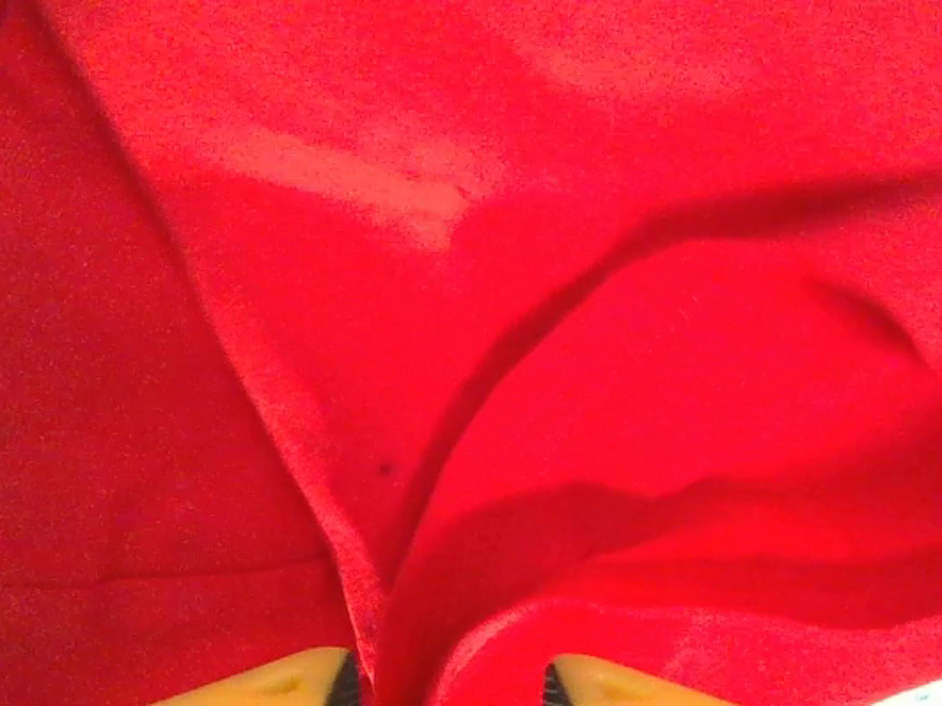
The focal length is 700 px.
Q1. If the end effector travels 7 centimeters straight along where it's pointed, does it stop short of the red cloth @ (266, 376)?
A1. No

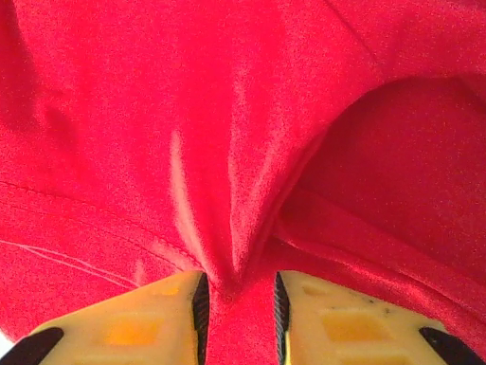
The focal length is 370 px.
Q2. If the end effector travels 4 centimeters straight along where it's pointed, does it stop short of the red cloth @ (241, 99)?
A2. No

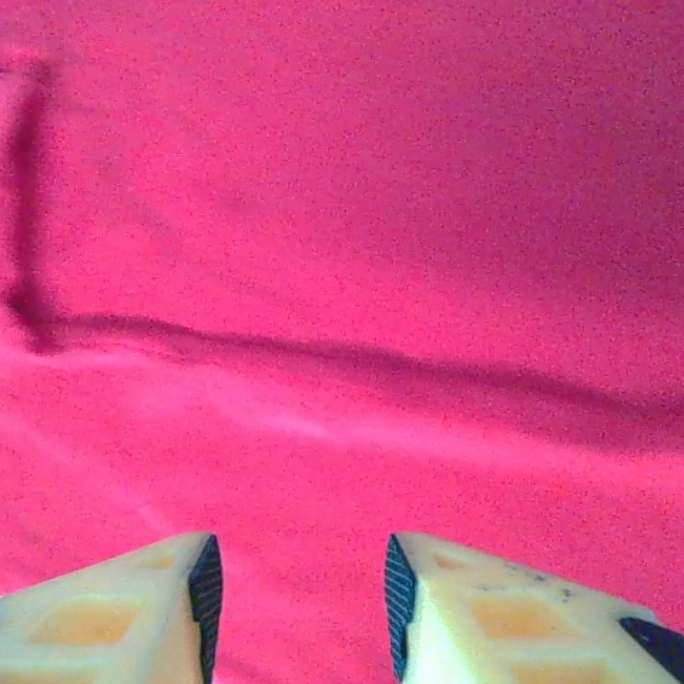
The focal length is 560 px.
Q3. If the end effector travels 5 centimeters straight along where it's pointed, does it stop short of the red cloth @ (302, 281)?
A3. Yes

